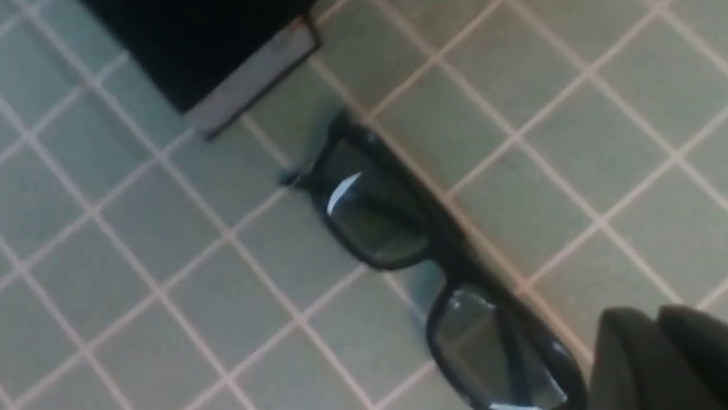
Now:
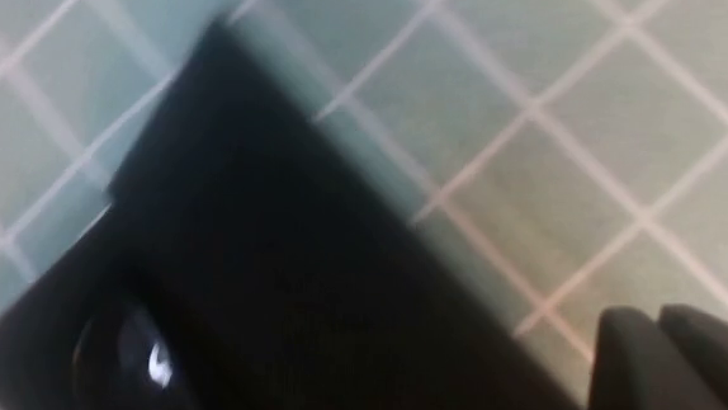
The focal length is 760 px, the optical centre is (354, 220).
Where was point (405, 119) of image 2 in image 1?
out of view
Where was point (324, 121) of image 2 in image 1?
out of view
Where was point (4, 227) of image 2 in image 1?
out of view
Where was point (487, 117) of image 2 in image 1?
out of view
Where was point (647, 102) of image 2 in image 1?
out of view
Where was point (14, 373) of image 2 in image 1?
out of view
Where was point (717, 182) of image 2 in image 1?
out of view
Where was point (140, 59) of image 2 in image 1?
out of view
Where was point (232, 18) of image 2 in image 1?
out of view
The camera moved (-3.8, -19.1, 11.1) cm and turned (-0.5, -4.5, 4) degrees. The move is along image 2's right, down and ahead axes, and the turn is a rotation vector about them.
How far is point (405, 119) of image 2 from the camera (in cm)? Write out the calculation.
In image 1: out of view, so can't triangulate
Depth ≈ 26.0 cm
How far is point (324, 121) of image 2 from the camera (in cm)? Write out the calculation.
In image 1: out of view, so can't triangulate
Depth ≈ 26.6 cm
